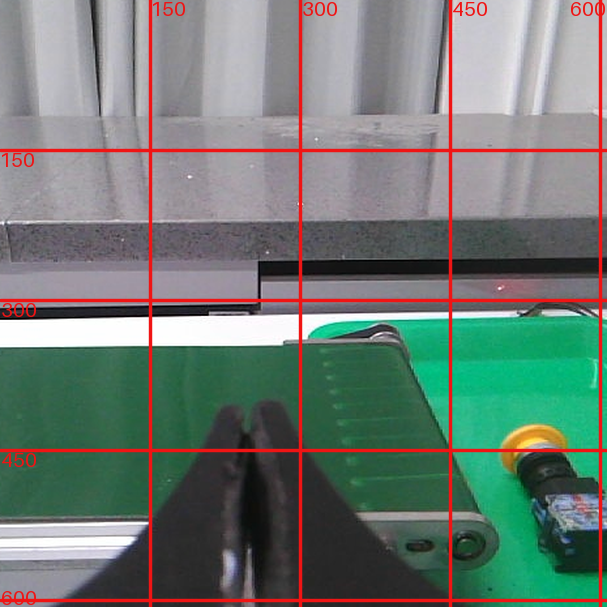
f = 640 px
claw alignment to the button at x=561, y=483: 0.163 metres right, 0.153 metres down
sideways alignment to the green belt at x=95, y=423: 0.084 metres left
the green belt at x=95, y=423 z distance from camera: 0.339 metres
